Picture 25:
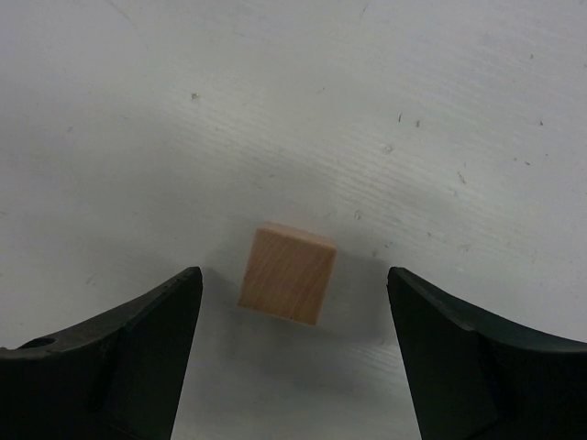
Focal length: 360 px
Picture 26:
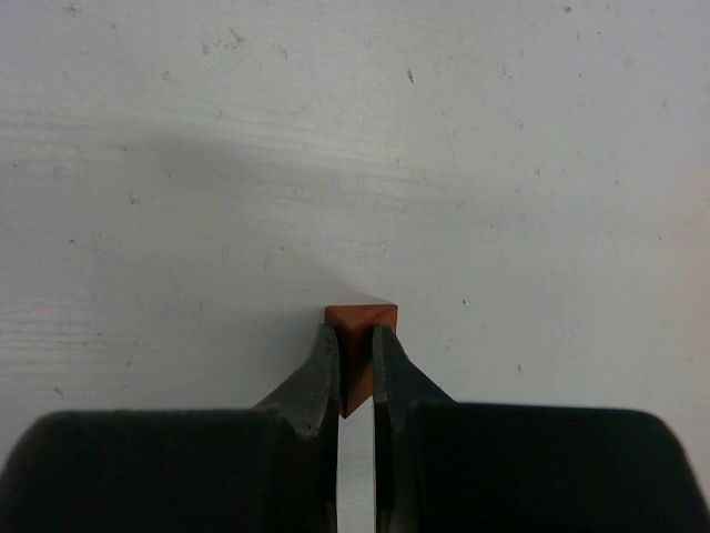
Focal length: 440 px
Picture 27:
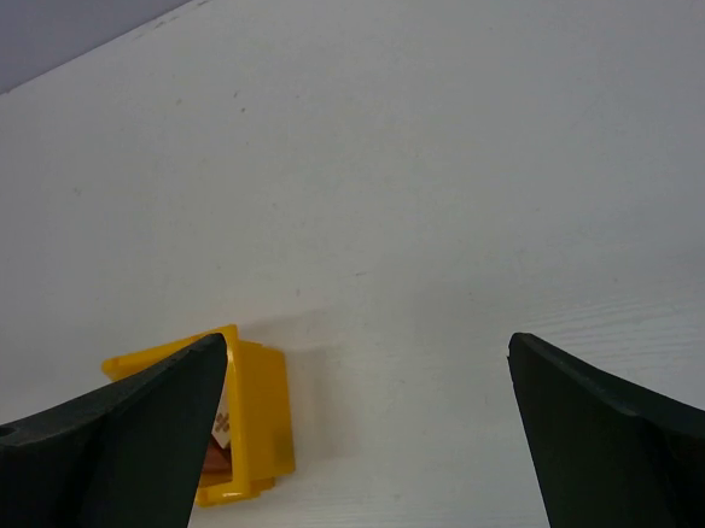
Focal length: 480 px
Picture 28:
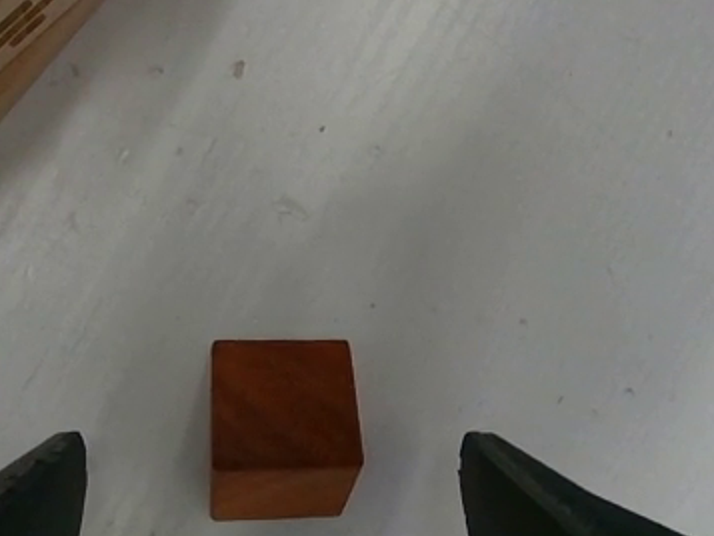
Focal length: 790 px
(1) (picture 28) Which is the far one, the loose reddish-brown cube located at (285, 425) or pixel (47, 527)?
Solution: the loose reddish-brown cube located at (285, 425)
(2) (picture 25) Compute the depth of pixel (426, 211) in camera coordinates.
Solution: roughly 0.157m
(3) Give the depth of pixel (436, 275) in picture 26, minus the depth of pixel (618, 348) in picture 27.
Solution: -0.129m
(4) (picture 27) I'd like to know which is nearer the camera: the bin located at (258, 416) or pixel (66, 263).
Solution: the bin located at (258, 416)
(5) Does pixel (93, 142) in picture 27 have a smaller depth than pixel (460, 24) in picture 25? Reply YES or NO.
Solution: NO
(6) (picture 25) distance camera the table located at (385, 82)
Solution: roughly 0.154m
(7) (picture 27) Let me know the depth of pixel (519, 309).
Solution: roughly 0.336m
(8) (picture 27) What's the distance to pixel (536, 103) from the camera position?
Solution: roughly 0.377m
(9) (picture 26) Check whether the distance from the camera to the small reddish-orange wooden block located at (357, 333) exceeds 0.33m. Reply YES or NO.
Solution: NO
